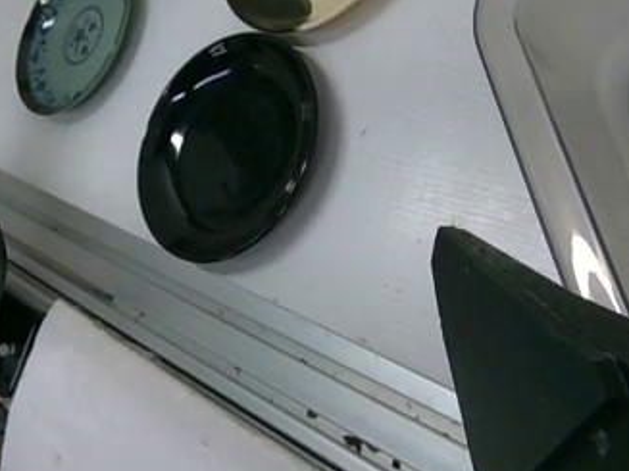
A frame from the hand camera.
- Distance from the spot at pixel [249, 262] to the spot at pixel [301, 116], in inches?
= 4
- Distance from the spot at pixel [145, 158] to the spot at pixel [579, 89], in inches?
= 12
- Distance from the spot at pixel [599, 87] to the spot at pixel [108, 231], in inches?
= 14
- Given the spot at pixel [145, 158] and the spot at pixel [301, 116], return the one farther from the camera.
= spot at pixel [145, 158]
